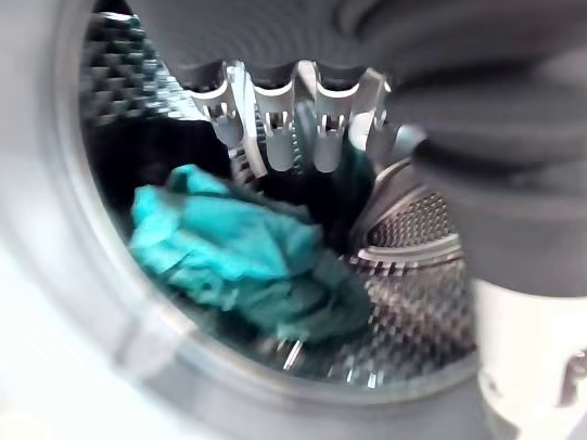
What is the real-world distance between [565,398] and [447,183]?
0.06 m

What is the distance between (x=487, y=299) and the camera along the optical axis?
7.2 centimetres

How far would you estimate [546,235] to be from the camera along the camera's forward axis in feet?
0.19

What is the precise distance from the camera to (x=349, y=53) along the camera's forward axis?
0.217 feet

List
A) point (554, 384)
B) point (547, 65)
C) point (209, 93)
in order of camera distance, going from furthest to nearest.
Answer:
point (209, 93), point (554, 384), point (547, 65)

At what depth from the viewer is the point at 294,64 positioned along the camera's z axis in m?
0.09

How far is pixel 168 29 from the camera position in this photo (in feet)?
0.23

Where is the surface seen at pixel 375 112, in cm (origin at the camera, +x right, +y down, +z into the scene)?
(3.1, -4.1, 12.9)

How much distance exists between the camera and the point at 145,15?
0.227ft

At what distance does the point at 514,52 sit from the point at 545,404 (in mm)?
76

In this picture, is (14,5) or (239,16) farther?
(14,5)

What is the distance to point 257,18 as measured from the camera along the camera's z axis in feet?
0.21

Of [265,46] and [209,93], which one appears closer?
[265,46]

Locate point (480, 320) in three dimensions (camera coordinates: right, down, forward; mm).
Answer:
(43, 23, 76)

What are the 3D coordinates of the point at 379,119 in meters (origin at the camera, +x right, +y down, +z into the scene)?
(0.033, -0.038, 0.129)

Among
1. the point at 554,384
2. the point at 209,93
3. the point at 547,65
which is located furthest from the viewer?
the point at 209,93

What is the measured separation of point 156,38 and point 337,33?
39 millimetres

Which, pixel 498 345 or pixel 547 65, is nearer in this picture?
pixel 547 65

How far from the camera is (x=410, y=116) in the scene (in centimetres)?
6.5

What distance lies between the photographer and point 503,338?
73 mm

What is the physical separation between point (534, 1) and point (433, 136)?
0.02 metres

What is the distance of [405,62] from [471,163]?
0.070ft

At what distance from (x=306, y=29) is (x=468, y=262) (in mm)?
58
